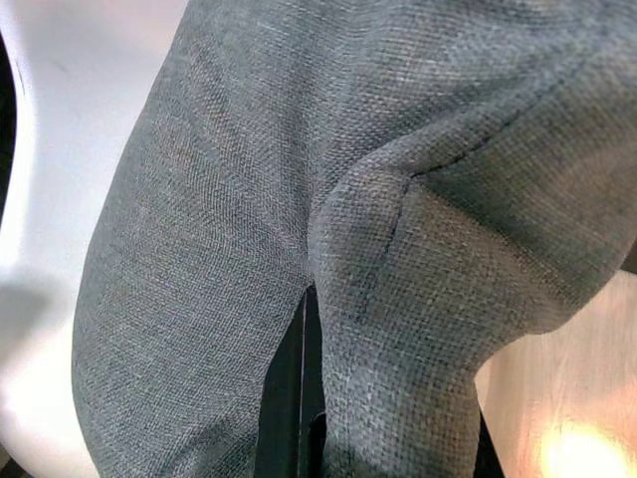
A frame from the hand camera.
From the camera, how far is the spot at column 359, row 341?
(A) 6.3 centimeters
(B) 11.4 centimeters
(A)
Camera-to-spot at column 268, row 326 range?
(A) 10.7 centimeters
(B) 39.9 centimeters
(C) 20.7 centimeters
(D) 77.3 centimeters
(A)
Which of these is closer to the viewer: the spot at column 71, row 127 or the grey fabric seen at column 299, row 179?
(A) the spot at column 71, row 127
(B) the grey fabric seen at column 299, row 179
(B)
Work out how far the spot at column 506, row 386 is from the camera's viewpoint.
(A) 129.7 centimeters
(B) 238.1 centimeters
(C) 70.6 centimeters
(C)
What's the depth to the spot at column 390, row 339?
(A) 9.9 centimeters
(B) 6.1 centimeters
(B)
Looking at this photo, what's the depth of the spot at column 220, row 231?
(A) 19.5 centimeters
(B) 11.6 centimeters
(B)
